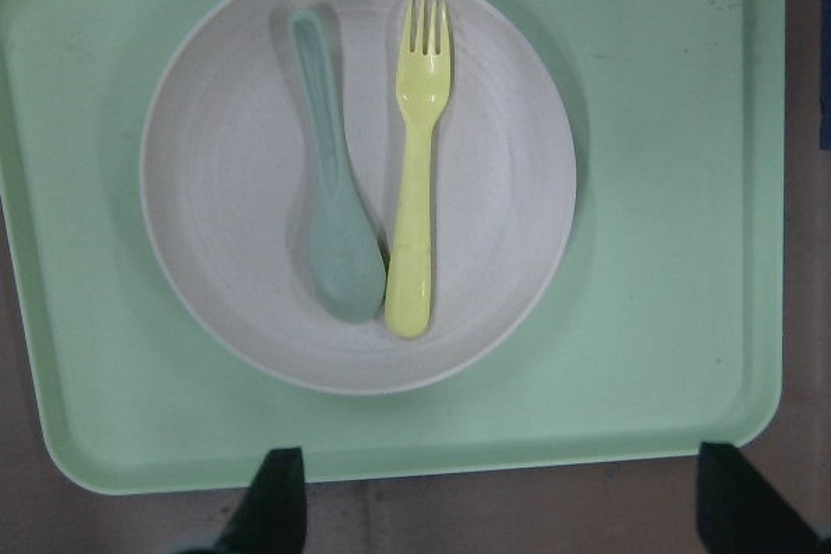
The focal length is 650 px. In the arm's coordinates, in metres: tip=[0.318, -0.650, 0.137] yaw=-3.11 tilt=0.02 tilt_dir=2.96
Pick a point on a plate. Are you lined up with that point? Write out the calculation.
Plate: at (227, 163)
Spot straight below the gripper: (468, 309)
Error right in the image ≈ -0.113 m
Error up in the image ≈ 0.077 m
Image right, in the arm's axes = (cos(yaw), sin(yaw)) = (cos(-3.11), sin(-3.11)) = (-1.000, -0.032)
Image up, in the arm's axes = (-sin(yaw), cos(yaw)) = (0.032, -1.000)
Move = error right × image right + error up × image up = -0.113 × (-1.000, -0.032) + 0.077 × (0.032, -1.000) = (0.115, -0.073) m
New position = tip + move = (0.318, -0.650) + (0.115, -0.073) = (0.433, -0.723) m
Length of the move = √(0.115² + (-0.073)²) = 0.136 m
Lined up (within 0.02 m)? 0.136 ≥ 0.02, so no
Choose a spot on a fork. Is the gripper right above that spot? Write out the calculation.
Fork: at (425, 49)
Spot straight below the gripper: (468, 309)
Error right in the image ≈ -0.017 m
Error up in the image ≈ 0.126 m
Image right, in the arm's axes = (cos(yaw), sin(yaw)) = (cos(-3.11), sin(-3.11)) = (-1.000, -0.032)
Image up, in the arm's axes = (-sin(yaw), cos(yaw)) = (0.032, -1.000)
Move = error right × image right + error up × image up = -0.017 × (-1.000, -0.032) + 0.126 × (0.032, -1.000) = (0.021, -0.125) m
New position = tip + move = (0.318, -0.650) + (0.021, -0.125) = (0.339, -0.775) m
Length of the move = √(0.021² + (-0.125)²) = 0.127 m
Lined up (within 0.02 m)? 0.127 ≥ 0.02, so no
